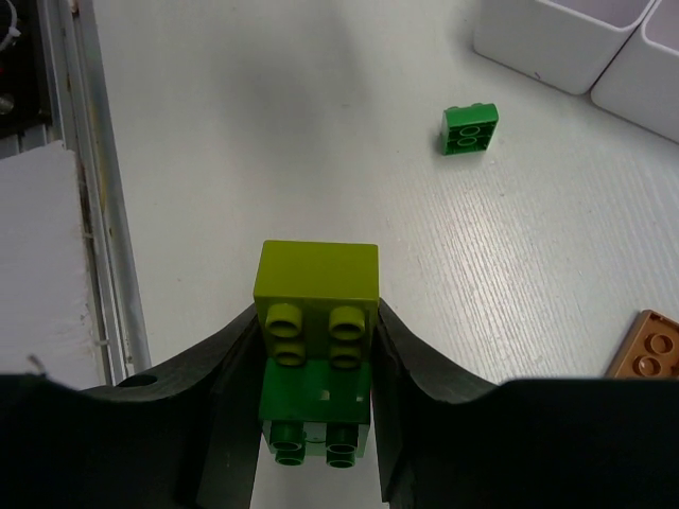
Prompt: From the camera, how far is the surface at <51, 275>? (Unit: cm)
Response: 35 cm

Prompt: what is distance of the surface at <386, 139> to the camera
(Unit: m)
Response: 0.32 m

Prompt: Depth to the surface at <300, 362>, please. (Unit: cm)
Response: 12 cm

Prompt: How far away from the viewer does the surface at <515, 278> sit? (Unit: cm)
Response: 29 cm

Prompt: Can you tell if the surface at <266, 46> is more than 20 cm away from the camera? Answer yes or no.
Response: yes

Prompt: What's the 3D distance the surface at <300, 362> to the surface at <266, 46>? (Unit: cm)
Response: 32 cm

